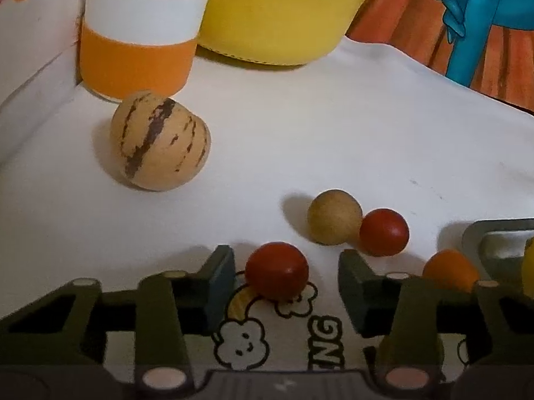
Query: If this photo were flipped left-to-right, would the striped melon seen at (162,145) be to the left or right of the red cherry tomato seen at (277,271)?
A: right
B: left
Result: A
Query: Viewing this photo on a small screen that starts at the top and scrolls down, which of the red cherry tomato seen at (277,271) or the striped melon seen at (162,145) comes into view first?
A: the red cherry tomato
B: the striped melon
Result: B
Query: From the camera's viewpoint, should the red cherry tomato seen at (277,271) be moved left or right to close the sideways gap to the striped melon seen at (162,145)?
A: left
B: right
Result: A
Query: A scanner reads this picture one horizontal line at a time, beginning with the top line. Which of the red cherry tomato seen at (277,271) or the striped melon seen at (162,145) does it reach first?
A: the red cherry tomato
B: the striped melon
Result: B
